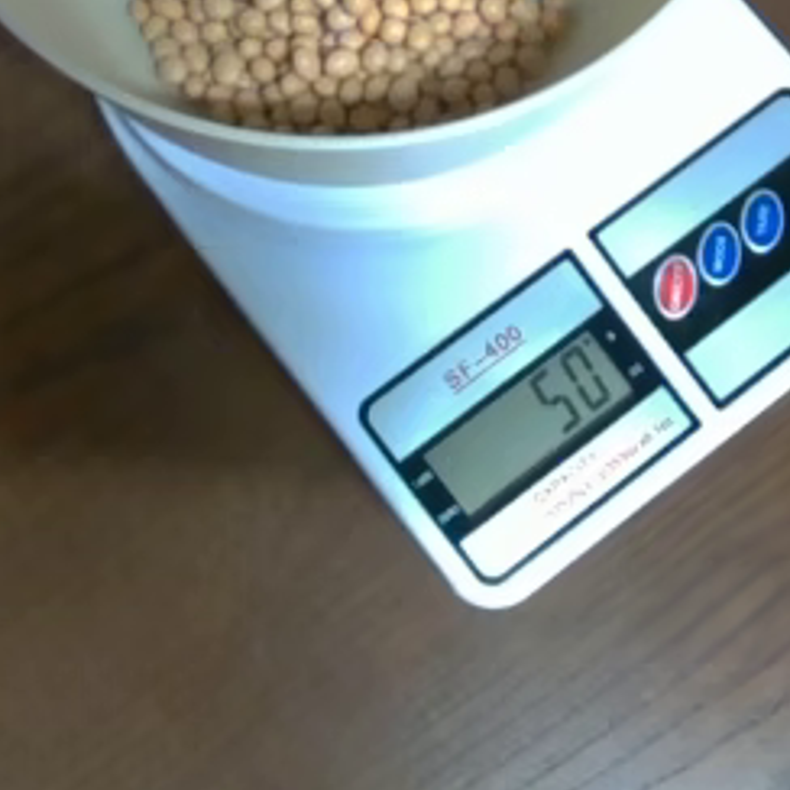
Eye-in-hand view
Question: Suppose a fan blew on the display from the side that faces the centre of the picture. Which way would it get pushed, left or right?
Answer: right

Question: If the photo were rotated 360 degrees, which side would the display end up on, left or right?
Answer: right

